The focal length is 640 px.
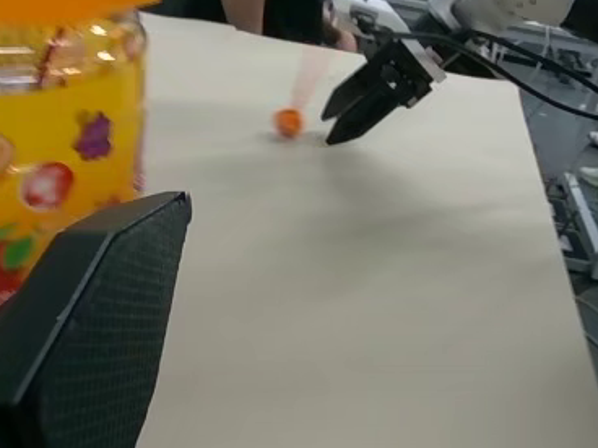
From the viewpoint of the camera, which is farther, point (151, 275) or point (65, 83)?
point (65, 83)

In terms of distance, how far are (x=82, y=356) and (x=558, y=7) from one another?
18.40 inches

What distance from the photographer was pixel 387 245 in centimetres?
43.5

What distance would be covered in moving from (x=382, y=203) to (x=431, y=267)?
0.296ft

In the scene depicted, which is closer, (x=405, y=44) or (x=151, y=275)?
(x=151, y=275)

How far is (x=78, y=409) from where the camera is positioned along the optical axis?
0.07 m

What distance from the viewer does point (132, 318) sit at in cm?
8.0

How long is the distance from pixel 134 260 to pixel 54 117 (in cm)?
12.5

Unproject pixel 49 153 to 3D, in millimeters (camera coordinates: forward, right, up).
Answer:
(193, -72, 21)

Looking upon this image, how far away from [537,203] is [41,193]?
0.43 m

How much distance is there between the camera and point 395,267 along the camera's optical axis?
412 mm

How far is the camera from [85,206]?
210 mm

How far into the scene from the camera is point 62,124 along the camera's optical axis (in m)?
0.19

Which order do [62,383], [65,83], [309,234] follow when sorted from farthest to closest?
[309,234] > [65,83] > [62,383]

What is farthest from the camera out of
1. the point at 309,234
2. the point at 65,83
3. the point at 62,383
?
the point at 309,234

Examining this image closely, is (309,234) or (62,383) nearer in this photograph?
(62,383)

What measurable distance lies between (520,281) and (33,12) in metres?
0.34

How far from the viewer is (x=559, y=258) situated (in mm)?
446

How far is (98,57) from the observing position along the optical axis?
0.19 m

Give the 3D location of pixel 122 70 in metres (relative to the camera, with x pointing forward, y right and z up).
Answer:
(0.197, -0.053, 0.047)

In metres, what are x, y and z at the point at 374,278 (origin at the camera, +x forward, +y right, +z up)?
(0.398, 0.047, -0.033)

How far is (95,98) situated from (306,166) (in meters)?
0.35

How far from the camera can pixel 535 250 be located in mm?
455
